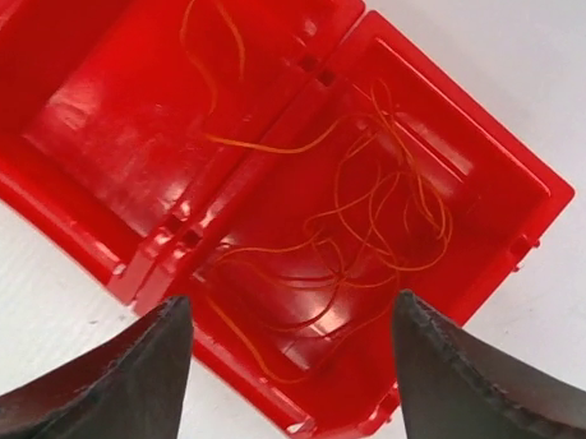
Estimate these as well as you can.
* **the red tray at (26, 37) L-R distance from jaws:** left 11.9 cm
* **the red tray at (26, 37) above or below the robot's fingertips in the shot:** above
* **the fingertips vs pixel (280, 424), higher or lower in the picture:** higher
